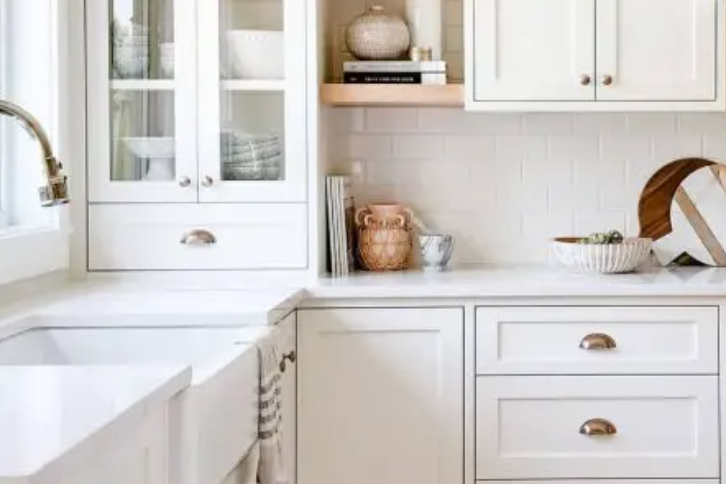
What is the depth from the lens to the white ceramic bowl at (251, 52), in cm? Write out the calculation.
Opposite edges: (225, 55), (284, 55)
Actual size across the line of sight ≈ 16.4 cm
Size in pixels = 284 - 225 = 59 px
Focal length ≈ 1300 px
Depth = focal length × actual size / size in pixels = 1300 × 16.4 / 59 = 361.4 cm
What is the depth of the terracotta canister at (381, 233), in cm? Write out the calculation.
Opposite edges: (385, 202), (385, 273)
Actual size across the line of sight ≈ 20.1 cm
Size in pixels = 273 - 202 = 71 px
Depth = focal length × actual size / size in pixels = 1300 × 20.1 / 71 = 368.0 cm
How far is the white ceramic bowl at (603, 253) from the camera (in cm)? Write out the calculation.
Opposite edges: (554, 254), (653, 254)
Actual size across the line of sight ≈ 27.6 cm
Size in pixels = 653 - 554 = 99 px
Depth = focal length × actual size / size in pixels = 1300 × 27.6 / 99 = 362.4 cm
